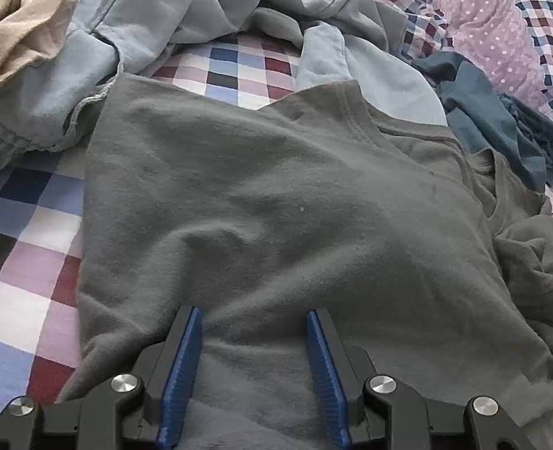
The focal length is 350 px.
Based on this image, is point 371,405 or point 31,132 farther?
point 31,132

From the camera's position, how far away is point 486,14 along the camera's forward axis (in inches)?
22.61

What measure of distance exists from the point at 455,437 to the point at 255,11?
370 millimetres

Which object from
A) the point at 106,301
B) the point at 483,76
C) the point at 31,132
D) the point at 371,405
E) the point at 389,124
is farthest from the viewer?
the point at 483,76

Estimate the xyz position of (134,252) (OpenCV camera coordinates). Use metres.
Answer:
(-0.050, 0.010, 0.116)

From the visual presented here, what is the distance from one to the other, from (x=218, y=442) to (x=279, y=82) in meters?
0.27

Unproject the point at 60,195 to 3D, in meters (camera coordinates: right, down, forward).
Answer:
(-0.102, -0.014, 0.144)

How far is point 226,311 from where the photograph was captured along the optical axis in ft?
0.38

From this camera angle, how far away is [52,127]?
131 mm

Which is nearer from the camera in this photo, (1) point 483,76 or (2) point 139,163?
(2) point 139,163

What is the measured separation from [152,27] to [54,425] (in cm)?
25.0

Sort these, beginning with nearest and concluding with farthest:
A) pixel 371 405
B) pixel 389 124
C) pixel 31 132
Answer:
pixel 371 405 < pixel 31 132 < pixel 389 124

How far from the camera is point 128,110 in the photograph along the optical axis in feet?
0.48

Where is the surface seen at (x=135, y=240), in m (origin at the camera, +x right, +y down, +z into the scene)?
(-0.050, 0.006, 0.118)

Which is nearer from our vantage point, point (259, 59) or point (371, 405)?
point (371, 405)

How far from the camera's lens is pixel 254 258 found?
12.7cm

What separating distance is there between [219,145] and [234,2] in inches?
9.13

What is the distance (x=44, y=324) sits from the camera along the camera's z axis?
9.6cm

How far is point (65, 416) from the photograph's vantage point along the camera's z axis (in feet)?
0.20

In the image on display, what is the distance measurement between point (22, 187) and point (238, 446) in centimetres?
15.0

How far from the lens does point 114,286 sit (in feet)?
0.35

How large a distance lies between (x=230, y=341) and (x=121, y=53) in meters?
0.17

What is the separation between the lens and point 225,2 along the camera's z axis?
0.29m
